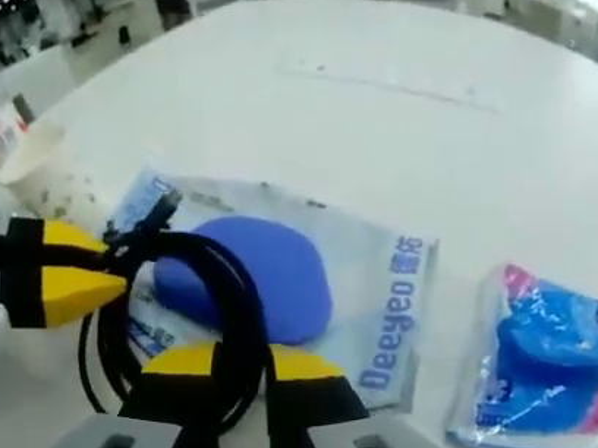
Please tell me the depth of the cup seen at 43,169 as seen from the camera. about 0.161 m
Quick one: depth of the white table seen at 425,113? about 0.293 m
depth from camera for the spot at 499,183 about 0.223 m
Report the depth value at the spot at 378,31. about 0.494 m
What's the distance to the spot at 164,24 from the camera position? about 2.716 m
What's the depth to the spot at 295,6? about 0.712 m
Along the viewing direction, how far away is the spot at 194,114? about 0.327 m
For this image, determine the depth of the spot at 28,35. about 2.532 m
